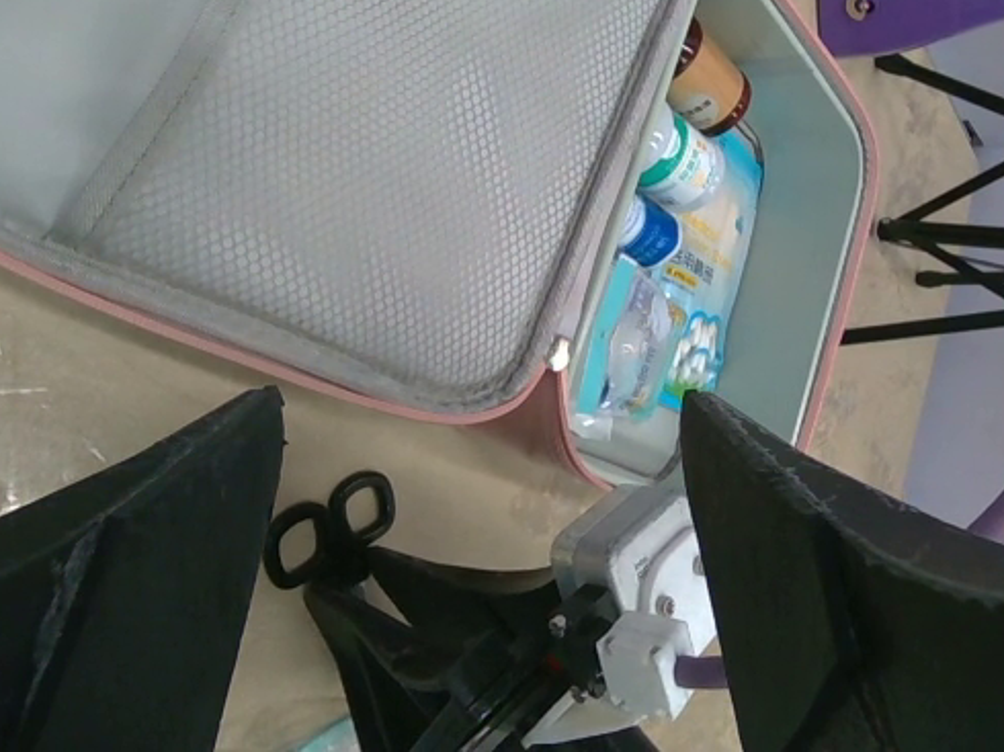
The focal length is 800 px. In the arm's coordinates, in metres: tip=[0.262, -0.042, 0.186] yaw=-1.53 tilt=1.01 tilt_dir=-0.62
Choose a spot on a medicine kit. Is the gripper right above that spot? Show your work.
Medicine kit: at (285, 64)
Where the gripper would land: (188, 313)
Error right in the image ≈ 0.032 m
Error up in the image ≈ 0.076 m
Image right, in the arm's axes = (cos(yaw), sin(yaw)) = (cos(-1.53), sin(-1.53)) = (0.041, -0.999)
Image up, in the arm's axes = (-sin(yaw), cos(yaw)) = (0.999, 0.041)
Move = error right × image right + error up × image up = 0.032 × (0.041, -0.999) + 0.076 × (0.999, 0.041) = (0.077, -0.029) m
Target = tip + move = (0.262, -0.042) + (0.077, -0.029) = (0.339, -0.071) m
Length of the move = √(0.077² + (-0.029)²) = 0.082 m
Lined up (within 0.02 m)? 0.082 ≥ 0.02, so no
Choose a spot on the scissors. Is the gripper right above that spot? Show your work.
Scissors: at (339, 558)
Where the gripper would land: (188, 313)
Error right in the image ≈ 0.077 m
Error up in the image ≈ -0.119 m
Image right, in the arm's axes = (cos(yaw), sin(yaw)) = (cos(-1.53), sin(-1.53)) = (0.041, -0.999)
Image up, in the arm's axes = (-sin(yaw), cos(yaw)) = (0.999, 0.041)
Move = error right × image right + error up × image up = 0.077 × (0.041, -0.999) + (-0.119) × (0.999, 0.041) = (-0.116, -0.082) m
Target = tip + move = (0.262, -0.042) + (-0.116, -0.082) = (0.146, -0.124) m
Length of the move = √((-0.116)² + (-0.082)²) = 0.142 m
Lined up (within 0.02 m)? 0.142 ≥ 0.02, so no
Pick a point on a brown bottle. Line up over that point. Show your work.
Brown bottle: at (707, 91)
Where the gripper would land: (188, 313)
Error right in the image ≈ 0.277 m
Error up in the image ≈ 0.087 m
Image right, in the arm's axes = (cos(yaw), sin(yaw)) = (cos(-1.53), sin(-1.53)) = (0.041, -0.999)
Image up, in the arm's axes = (-sin(yaw), cos(yaw)) = (0.999, 0.041)
Move = error right × image right + error up × image up = 0.277 × (0.041, -0.999) + 0.087 × (0.999, 0.041) = (0.098, -0.273) m
Target = tip + move = (0.262, -0.042) + (0.098, -0.273) = (0.360, -0.315) m
Length of the move = √(0.098² + (-0.273)²) = 0.290 m
Lined up before the move (within 0.02 m)? 0.290 ≥ 0.02, so no
